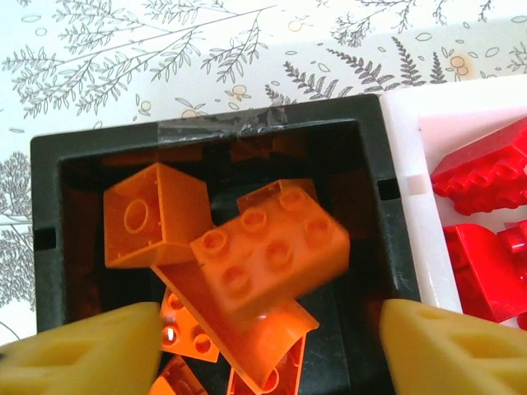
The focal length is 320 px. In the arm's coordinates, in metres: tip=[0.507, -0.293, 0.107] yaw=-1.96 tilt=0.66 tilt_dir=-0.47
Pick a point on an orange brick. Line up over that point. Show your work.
Orange brick: pixel (268, 255)
Spot straight below the gripper: (268, 305)
Offset right in the image ≈ 0.000 m
Offset up in the image ≈ 0.018 m
Image right, in the arm's axes = (cos(yaw), sin(yaw)) = (cos(-1.96), sin(-1.96)) = (-0.379, -0.925)
Image up, in the arm's axes = (-sin(yaw), cos(yaw)) = (0.925, -0.379)
Move = offset right · image right + offset up · image up = 0.000 · (-0.379, -0.925) + 0.018 · (0.925, -0.379) = (0.017, -0.007) m
Goal = tip + move = (0.507, -0.293) + (0.017, -0.007) = (0.524, -0.300) m
Distance to move = √(0.017² + (-0.007)²) = 0.018 m
Lined up before the move (within 0.02 m)? 0.018 < 0.02, so yes
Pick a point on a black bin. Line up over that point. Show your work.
Black bin: pixel (48, 206)
Spot straight below the gripper: (268, 305)
Offset right in the image ≈ -0.071 m
Offset up in the image ≈ 0.034 m
Image right, in the arm's axes = (cos(yaw), sin(yaw)) = (cos(-1.96), sin(-1.96)) = (-0.379, -0.925)
Image up, in the arm's axes = (-sin(yaw), cos(yaw)) = (0.925, -0.379)
Move = offset right · image right + offset up · image up = -0.071 · (-0.379, -0.925) + 0.034 · (0.925, -0.379) = (0.058, 0.053) m
Goal = tip + move = (0.507, -0.293) + (0.058, 0.053) = (0.565, -0.240) m
Distance to move = √(0.058² + 0.053²) = 0.079 m
Lined up before the move (within 0.02 m)? 0.079 ≥ 0.02, so no
